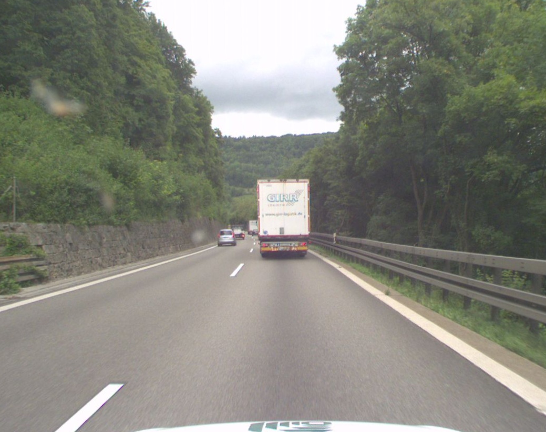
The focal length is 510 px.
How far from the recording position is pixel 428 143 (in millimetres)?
25391

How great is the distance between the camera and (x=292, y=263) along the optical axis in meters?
22.7

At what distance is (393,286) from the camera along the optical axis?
1410 cm

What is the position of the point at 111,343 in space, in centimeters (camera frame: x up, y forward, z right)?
(-169, 680, -215)

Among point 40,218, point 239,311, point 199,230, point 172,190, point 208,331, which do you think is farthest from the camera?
point 199,230

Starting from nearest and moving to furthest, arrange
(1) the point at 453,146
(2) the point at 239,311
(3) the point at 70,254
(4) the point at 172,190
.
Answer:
(2) the point at 239,311 < (3) the point at 70,254 < (1) the point at 453,146 < (4) the point at 172,190

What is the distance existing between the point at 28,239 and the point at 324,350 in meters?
11.0

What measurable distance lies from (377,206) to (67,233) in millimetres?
27524

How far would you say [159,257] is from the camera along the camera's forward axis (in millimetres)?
28519

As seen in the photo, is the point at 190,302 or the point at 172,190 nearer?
the point at 190,302

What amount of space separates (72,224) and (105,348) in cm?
1213

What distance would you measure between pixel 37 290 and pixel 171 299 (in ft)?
14.3

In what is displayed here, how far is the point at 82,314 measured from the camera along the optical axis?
9.20 meters

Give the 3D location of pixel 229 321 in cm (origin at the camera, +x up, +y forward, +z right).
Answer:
(-176, 852, -71)

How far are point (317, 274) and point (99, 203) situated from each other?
381 inches

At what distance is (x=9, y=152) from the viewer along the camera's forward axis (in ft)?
54.6

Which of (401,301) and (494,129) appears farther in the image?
(494,129)

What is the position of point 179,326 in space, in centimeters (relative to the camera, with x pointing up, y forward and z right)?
(-172, 802, -147)

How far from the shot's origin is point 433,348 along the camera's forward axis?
21.3ft

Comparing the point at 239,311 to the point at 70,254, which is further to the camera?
the point at 70,254

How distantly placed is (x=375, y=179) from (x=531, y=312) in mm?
35477

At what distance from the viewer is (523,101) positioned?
1477 centimetres

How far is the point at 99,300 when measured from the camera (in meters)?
11.0
